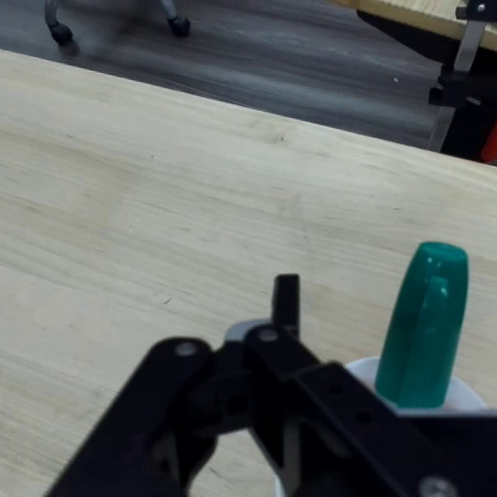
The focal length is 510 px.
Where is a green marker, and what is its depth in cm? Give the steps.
Pixel: (424, 331)
Opposite edges: (391, 318), (459, 333)
Span in pixels = √((459 - 391)² + (333 - 318)²) = 70 px
Physical span ≈ 2.0 cm
Depth = focal length · physical span / span in pixels = 510 · 2.0 / 70 = 14.6 cm
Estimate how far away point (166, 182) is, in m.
0.310
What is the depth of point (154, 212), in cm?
29.9
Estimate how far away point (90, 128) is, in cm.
33.1
